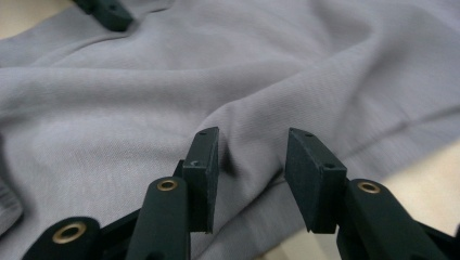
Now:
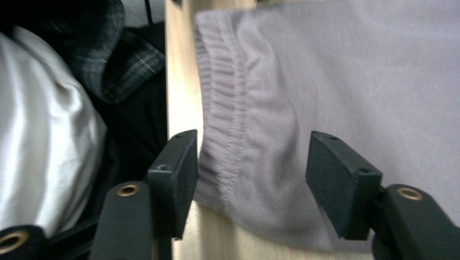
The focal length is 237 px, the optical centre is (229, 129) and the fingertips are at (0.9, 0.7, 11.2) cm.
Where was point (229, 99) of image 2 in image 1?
out of view
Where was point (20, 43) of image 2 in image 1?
out of view
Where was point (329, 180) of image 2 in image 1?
out of view
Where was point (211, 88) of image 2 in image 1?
out of view
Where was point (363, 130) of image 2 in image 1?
[53, 195]
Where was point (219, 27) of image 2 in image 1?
out of view
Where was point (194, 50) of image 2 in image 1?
out of view
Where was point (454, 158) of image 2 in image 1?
[142, 198]
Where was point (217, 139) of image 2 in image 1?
out of view
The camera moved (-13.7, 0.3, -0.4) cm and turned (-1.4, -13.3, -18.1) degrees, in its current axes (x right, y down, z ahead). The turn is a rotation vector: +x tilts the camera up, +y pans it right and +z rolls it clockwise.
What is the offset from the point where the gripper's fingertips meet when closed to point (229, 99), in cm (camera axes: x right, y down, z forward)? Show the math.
Same point in image 1: out of view, so can't triangulate
Depth ≈ 12.4 cm
Right of the camera = (x − centre x) × depth ÷ focal length = (229 − 229) × 12.4 ÷ 237 = 0.0 cm
Down from the camera = (y − centre y) × depth ÷ focal length = (99 − 129) × 12.4 ÷ 237 = -1.6 cm
From the fingertips = (right, down, depth) − fingertips = (0.0, -1.6, 12.4) − (0.9, 0.7, 11.2) = (-0.9, -2.3, 1.2) cm
Would closing now pinch that exact spot? no
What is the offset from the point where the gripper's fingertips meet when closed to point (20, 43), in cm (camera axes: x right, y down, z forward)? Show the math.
Same point in image 1: out of view, so can't triangulate
Depth ≈ 22.3 cm
Right of the camera ≈ -19.9 cm
Down from the camera ≈ -8.2 cm
From the fingertips = (right, down, depth) − fingertips = (-19.9, -8.2, 22.3) − (0.9, 0.7, 11.2) = (-20.8, -8.9, 11.1) cm
Would closing now pinch that exact spot? no
